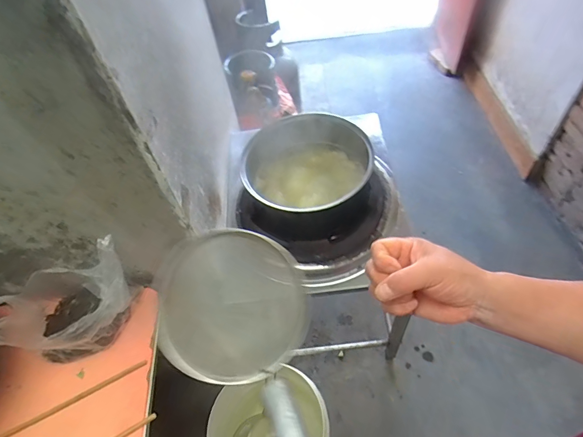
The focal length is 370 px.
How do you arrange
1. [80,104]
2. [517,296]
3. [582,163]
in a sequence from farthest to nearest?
[582,163]
[80,104]
[517,296]

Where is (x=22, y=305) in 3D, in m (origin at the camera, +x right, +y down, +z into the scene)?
(-0.423, 0.138, 0.607)

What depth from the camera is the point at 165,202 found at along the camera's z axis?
0.595 m

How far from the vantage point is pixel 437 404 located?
1217mm

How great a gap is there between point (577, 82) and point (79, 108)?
5.518 feet

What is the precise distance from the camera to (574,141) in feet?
4.445

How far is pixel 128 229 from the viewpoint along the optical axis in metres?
0.641

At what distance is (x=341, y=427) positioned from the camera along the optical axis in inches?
48.23

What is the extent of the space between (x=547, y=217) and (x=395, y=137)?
0.799m

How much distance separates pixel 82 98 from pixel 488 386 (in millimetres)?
1343

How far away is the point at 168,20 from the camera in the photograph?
681 millimetres

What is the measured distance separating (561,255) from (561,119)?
54.1 centimetres

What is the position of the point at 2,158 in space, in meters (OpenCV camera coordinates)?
(-0.370, -0.077, 0.497)

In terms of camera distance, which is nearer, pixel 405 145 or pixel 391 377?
pixel 391 377

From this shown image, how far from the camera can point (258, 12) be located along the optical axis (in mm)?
1755

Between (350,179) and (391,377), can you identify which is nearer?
(350,179)

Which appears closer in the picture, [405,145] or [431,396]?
[431,396]

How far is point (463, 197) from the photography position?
169.8cm

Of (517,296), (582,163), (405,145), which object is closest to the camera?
(517,296)

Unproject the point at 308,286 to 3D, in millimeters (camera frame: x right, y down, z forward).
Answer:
(37, 143, 784)

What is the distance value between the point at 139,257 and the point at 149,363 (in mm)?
192

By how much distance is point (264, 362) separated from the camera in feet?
1.619

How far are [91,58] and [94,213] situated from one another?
269 mm
